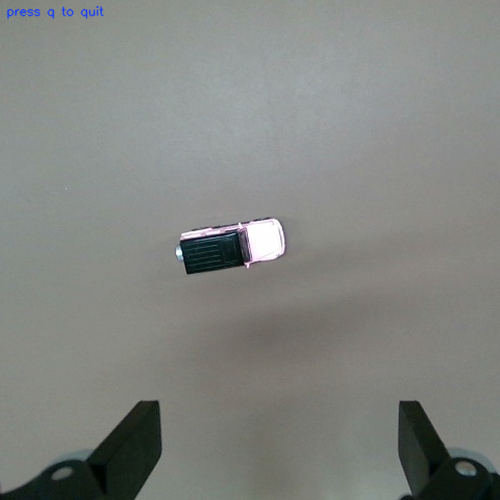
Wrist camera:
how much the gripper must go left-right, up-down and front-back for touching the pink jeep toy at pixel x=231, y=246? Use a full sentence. Along the gripper's own axes, the pink jeep toy at pixel x=231, y=246 is offset from the fingertips by 7.9 cm left, 4.4 cm up and 31.9 cm forward.
